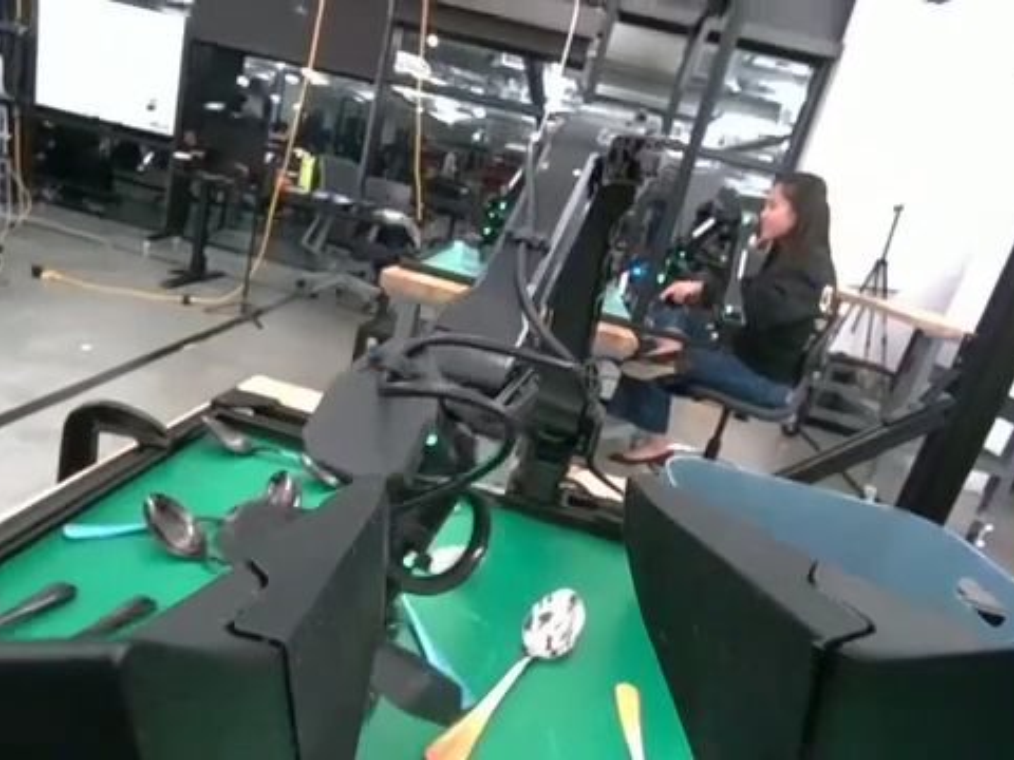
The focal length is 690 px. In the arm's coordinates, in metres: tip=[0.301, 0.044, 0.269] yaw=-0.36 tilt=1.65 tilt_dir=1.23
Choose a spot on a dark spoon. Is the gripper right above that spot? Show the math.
Dark spoon: pixel (60, 592)
Spot straight below the gripper: below the picture
Gap right in the picture ≈ -0.210 m
Gap up in the picture ≈ 0.294 m
Picture right, in the arm's axes = (cos(yaw), sin(yaw)) = (cos(-0.36), sin(-0.36)) = (0.936, -0.352)
Picture up, in the arm's axes = (-sin(yaw), cos(yaw)) = (0.352, 0.936)
Move = gap right * picture right + gap up * picture up = -0.210 * (0.936, -0.352) + 0.294 * (0.352, 0.936) = (-0.093, 0.349) m
Target = tip + move = (0.301, 0.044) + (-0.093, 0.349) = (0.208, 0.393) m
Distance to move = sqrt((-0.093)^2 + 0.349^2) = 0.361 m
Lined up (within 0.02 m)? 0.361 >= 0.02, so no
